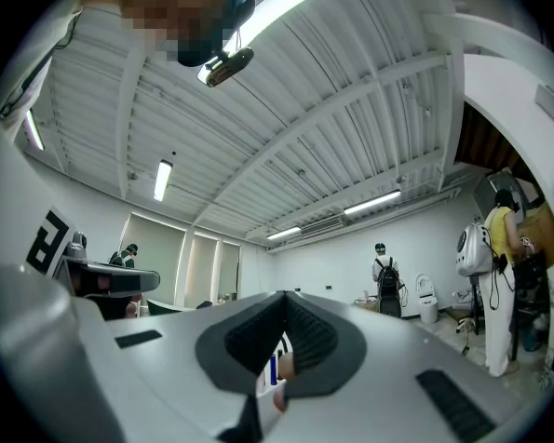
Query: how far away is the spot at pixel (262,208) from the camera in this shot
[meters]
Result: 3.41 meters
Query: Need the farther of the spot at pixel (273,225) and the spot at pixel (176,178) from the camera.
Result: the spot at pixel (273,225)
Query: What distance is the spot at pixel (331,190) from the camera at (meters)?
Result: 2.73 meters
